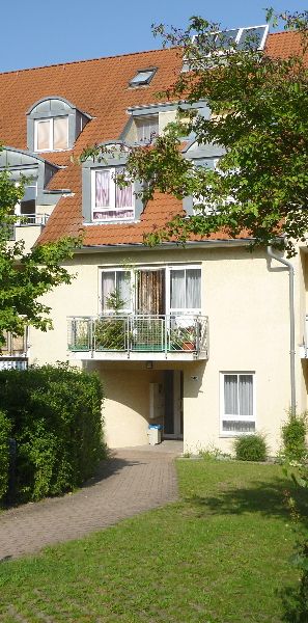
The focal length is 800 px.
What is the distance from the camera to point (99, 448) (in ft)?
61.0

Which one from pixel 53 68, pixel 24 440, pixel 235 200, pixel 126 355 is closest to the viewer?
pixel 235 200

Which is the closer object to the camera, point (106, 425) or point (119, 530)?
point (119, 530)

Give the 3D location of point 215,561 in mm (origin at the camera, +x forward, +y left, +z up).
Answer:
(9680, -742, -3023)

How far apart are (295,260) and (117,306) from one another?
5.13 meters

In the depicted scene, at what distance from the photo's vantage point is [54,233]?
2341 cm

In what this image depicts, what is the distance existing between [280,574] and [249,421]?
12639 millimetres

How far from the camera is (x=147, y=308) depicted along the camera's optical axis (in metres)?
22.7

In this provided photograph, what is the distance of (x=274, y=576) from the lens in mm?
8922

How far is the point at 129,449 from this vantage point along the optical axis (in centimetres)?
2289

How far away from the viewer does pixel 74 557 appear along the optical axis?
9844 millimetres

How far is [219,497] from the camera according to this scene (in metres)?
14.7

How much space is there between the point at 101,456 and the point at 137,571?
10.6m

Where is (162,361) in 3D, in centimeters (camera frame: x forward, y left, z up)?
(2247, -23, -141)

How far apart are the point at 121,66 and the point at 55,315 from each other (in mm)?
11836

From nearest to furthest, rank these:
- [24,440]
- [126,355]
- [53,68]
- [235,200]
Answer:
[235,200] < [24,440] < [126,355] < [53,68]

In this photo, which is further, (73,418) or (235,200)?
(73,418)

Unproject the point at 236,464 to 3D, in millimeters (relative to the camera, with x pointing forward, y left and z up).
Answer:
(19828, -2060, -3797)

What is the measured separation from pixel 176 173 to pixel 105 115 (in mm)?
16555

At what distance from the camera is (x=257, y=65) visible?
11.0 metres

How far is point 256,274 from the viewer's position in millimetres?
21391

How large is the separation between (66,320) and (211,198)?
12608 mm

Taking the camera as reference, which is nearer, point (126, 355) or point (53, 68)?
point (126, 355)
